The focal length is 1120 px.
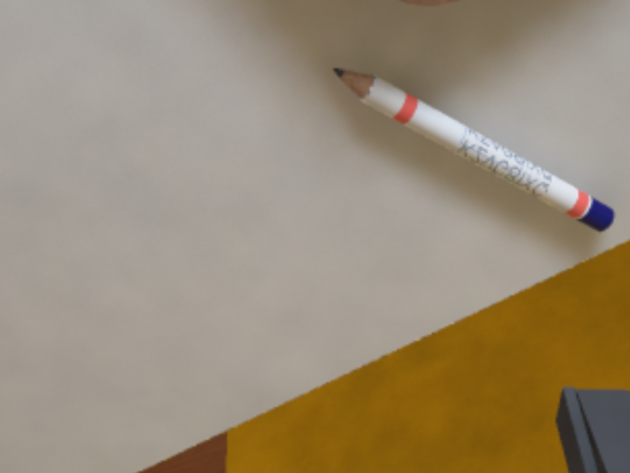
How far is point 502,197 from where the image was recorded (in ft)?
1.198

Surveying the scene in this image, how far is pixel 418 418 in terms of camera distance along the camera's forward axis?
842mm

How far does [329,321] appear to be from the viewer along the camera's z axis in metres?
0.393

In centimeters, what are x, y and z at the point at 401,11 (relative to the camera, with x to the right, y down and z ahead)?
(2.5, -6.5, 32.7)

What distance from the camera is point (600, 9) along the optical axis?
329mm

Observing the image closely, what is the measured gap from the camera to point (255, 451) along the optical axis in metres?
0.918

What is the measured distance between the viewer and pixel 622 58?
33.8 centimetres

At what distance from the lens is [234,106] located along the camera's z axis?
34.2 cm

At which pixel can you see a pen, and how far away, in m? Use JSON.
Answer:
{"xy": [478, 149], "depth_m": 0.345}

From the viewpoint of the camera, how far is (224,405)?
41.4 cm
